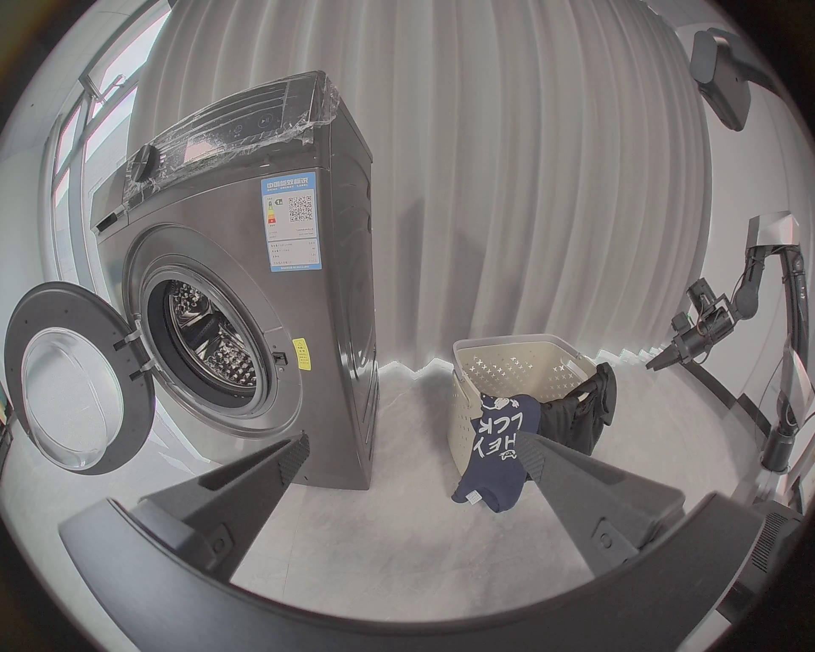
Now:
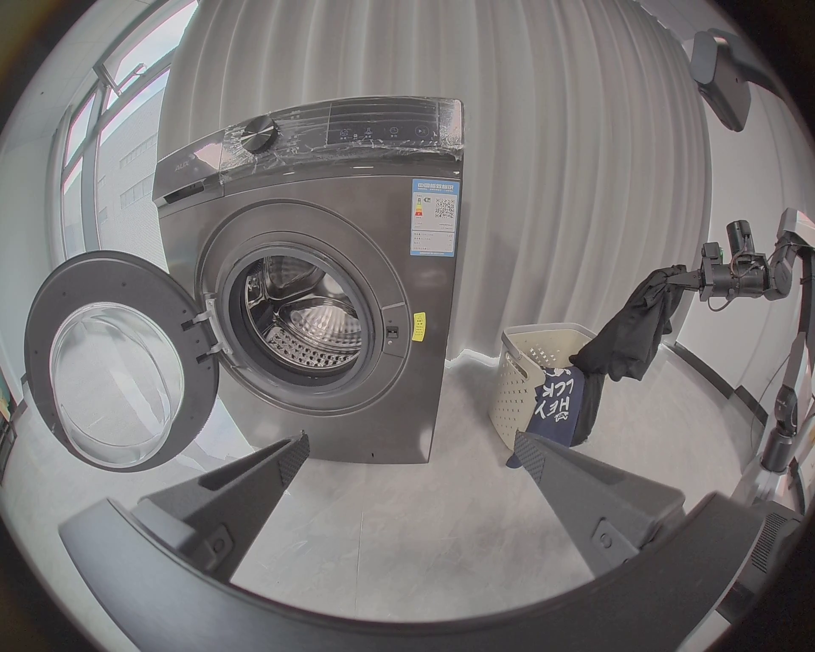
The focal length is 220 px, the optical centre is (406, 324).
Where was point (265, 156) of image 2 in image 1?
[147, 183]
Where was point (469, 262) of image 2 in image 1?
[429, 264]
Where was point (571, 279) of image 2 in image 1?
[553, 281]
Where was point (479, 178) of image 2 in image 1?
[435, 169]
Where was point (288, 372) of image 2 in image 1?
[216, 391]
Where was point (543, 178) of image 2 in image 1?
[514, 167]
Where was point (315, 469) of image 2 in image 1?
hidden
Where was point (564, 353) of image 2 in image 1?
[539, 368]
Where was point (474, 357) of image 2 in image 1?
[444, 367]
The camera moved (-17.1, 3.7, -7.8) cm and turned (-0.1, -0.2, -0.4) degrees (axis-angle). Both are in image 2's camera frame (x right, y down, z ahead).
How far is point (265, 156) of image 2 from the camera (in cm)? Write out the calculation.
Same point in image 1: (147, 183)
Lens distortion: too large to triangulate
Depth by eye ≈ 23.9 cm
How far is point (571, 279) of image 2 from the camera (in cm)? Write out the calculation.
Same point in image 1: (553, 281)
Lens distortion: too large to triangulate
Depth by eye ≈ 92.3 cm
